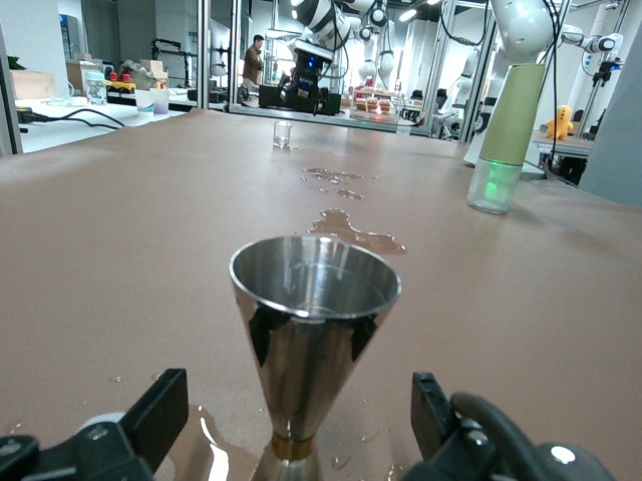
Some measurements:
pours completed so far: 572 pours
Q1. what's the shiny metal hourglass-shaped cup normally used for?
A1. it's normally used for measuring out liquids, like spirits for cocktails.

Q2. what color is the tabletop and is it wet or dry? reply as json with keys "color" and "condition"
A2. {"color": "brown", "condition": "wet"}

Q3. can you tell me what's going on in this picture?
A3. a robot gripper is facing a shiny metal jigger on a brown table with spilled liquid, with a small clear glass, a green and clear bottle-like object, and robot arms in a lab behind it.

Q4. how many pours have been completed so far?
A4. 572 pours have been completed so far.

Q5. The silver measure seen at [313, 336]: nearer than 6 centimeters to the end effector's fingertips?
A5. No

